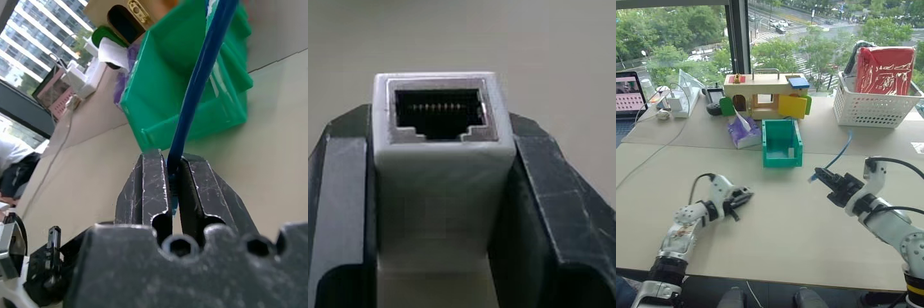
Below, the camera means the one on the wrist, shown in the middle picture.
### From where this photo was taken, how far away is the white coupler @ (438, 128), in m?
around 0.083m

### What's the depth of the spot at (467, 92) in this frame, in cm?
around 8.0cm

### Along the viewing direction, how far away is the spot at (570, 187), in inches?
around 2.8in

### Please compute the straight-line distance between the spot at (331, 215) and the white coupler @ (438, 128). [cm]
around 2.6cm

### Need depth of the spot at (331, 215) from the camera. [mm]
around 63mm

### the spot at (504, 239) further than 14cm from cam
nope

